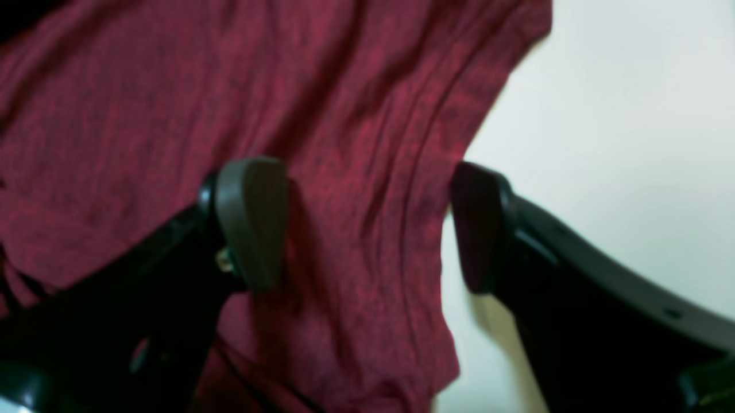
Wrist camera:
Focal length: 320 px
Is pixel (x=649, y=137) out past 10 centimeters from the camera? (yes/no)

Yes

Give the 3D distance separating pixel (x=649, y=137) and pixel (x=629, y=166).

Roughly 1.4 centimeters

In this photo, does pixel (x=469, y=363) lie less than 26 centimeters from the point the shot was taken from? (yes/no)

Yes

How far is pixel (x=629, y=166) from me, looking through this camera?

Roughly 13.2 centimeters

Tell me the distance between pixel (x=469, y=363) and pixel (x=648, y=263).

Roughly 9.4 centimeters

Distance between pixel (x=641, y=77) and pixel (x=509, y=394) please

Roughly 14.6 centimeters

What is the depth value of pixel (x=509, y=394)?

Roughly 14.0 centimeters

